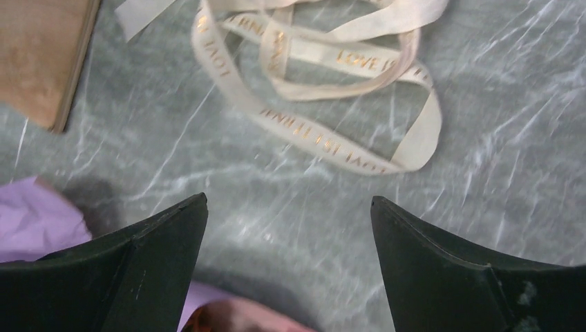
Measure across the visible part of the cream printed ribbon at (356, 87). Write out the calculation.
Physical size ≈ 17.8 cm
Opposite edges: (218, 87), (432, 87)
Apparent size = 432 − 218 = 214 px
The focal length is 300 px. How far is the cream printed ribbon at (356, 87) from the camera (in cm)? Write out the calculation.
Distance from the camera = focal length × physical size / apparent size = 300 × 17.8 / 214 = 25.0 cm
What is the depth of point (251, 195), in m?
0.273
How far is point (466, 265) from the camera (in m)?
0.065
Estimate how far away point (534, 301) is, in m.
0.050
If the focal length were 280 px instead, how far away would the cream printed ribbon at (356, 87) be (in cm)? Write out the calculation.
Distance from the camera = focal length × physical size / apparent size = 280 × 17.8 / 214 = 23.3 cm
